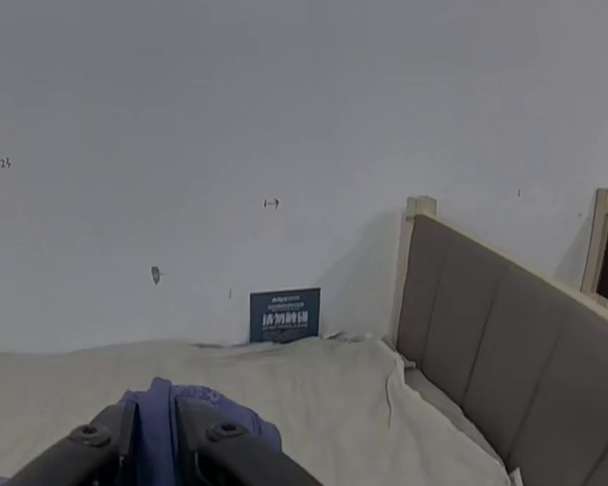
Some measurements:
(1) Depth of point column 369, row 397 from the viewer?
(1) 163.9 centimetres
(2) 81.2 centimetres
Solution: (2) 81.2 centimetres
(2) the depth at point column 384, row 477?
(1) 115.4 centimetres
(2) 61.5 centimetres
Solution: (2) 61.5 centimetres
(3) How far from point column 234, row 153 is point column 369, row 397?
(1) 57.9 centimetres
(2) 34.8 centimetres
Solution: (1) 57.9 centimetres
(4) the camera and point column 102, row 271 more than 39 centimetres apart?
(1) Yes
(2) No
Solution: (1) Yes
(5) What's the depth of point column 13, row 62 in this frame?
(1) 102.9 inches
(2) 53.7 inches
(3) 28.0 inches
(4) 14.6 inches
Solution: (3) 28.0 inches
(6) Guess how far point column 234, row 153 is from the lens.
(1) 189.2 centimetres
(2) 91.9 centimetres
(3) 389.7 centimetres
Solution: (2) 91.9 centimetres
